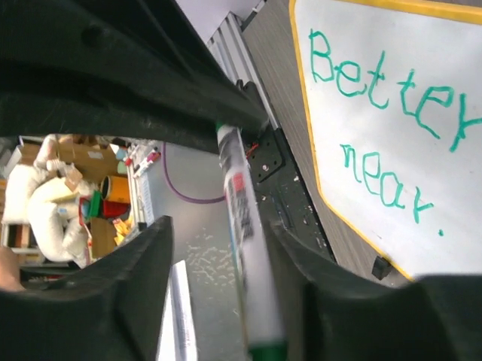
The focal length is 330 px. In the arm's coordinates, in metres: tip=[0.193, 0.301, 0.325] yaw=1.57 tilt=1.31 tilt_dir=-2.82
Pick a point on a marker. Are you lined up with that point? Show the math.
Marker: pixel (262, 323)
Where the gripper would land if lowered vertically: (421, 250)
Gap right in the picture ≈ 0.050 m (as if seen from straight overhead; perspective puts the point's pixel left of the landing spot)
Gap up in the picture ≈ -0.036 m
Picture right, in the arm's axes = (cos(yaw), sin(yaw)) = (cos(1.57), sin(1.57)) = (0.001, 1.000)
Picture up, in the arm's axes = (-sin(yaw), cos(yaw)) = (-1.000, 0.001)
Move = gap right × picture right + gap up × picture up = 0.050 × (0.001, 1.000) + (-0.036) × (-1.000, 0.001) = (0.036, 0.050) m
Goal = tip + move = (0.193, 0.301) + (0.036, 0.050) = (0.229, 0.351) m
Length of the move = √(0.036² + 0.050²) = 0.062 m
Lined up (within 0.02 m)? 0.062 ≥ 0.02, so no
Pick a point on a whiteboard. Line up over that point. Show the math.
Whiteboard: pixel (424, 86)
Where the gripper would land if lowered vertically: (421, 250)
Gap right in the picture ≈ 0.060 m
Gap up in the picture ≈ 0.092 m
Picture right, in the arm's axes = (cos(yaw), sin(yaw)) = (cos(1.57), sin(1.57)) = (0.001, 1.000)
Picture up, in the arm's axes = (-sin(yaw), cos(yaw)) = (-1.000, 0.001)
Move = gap right × picture right + gap up × picture up = 0.060 × (0.001, 1.000) + 0.092 × (-1.000, 0.001) = (-0.092, 0.060) m
Goal = tip + move = (0.193, 0.301) + (-0.092, 0.060) = (0.101, 0.361) m
Length of the move = √((-0.092)² + 0.060²) = 0.110 m
Lined up to begin with (within 0.02 m)? 0.110 ≥ 0.02, so no
